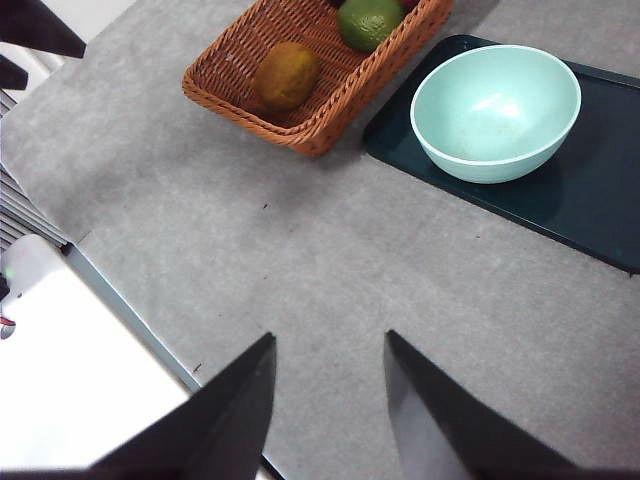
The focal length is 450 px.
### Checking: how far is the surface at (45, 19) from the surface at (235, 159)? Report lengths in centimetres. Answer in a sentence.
In the real scene, the surface at (45, 19) and the surface at (235, 159) are separated by 20.7 cm, point to point.

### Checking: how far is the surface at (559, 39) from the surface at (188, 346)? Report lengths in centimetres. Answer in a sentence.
In the real scene, the surface at (559, 39) and the surface at (188, 346) are separated by 44.0 cm, point to point.

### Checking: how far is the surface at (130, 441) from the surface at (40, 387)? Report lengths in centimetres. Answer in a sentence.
In the real scene, the surface at (130, 441) and the surface at (40, 387) are separated by 41.0 cm, point to point.

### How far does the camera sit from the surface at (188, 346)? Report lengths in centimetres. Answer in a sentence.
The distance between the lens and the surface at (188, 346) is 38.1 cm.

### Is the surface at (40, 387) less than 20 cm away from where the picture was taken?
No

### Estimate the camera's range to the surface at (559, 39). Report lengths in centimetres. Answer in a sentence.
The camera sees the surface at (559, 39) at a depth of 42.8 cm.

